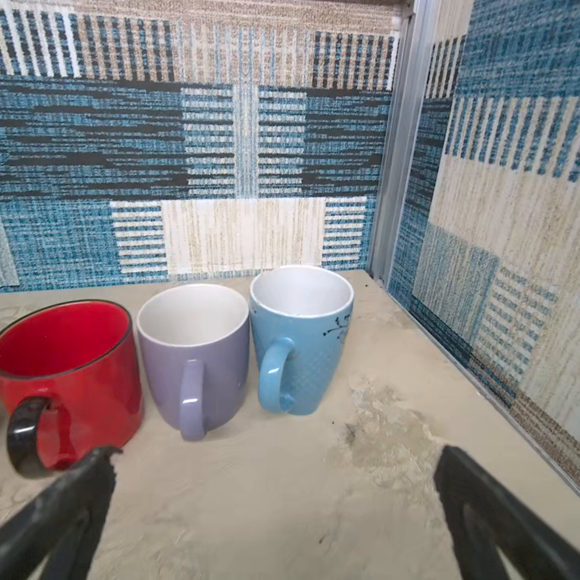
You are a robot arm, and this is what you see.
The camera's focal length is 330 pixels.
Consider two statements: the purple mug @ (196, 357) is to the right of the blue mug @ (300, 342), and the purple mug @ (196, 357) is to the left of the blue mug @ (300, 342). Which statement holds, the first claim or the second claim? the second claim
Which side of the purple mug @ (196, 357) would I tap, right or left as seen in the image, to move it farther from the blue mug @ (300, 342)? right
